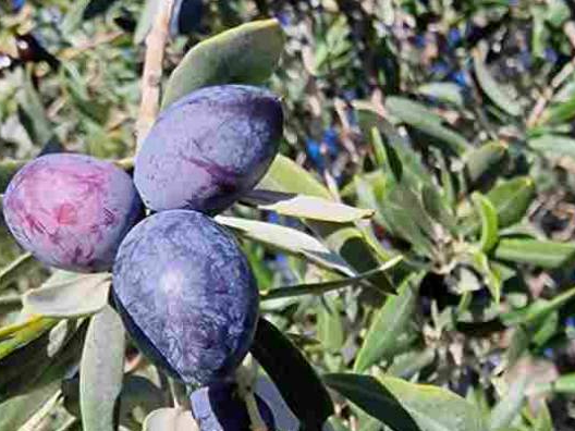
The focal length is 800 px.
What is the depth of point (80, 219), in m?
0.117
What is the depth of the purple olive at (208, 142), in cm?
11.7
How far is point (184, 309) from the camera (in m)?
0.108
